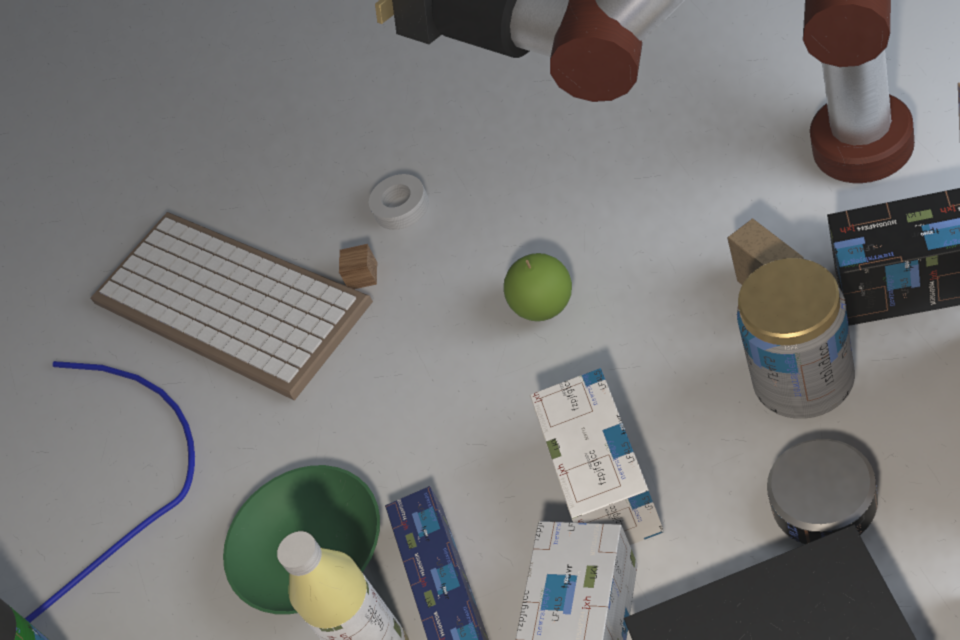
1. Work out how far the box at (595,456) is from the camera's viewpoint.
around 1.19 metres
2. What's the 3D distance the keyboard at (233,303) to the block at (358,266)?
around 0.14 metres
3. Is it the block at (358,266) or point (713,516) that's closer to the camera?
point (713,516)
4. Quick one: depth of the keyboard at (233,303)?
around 1.48 metres
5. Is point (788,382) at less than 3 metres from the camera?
yes
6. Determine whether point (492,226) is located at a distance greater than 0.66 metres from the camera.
yes
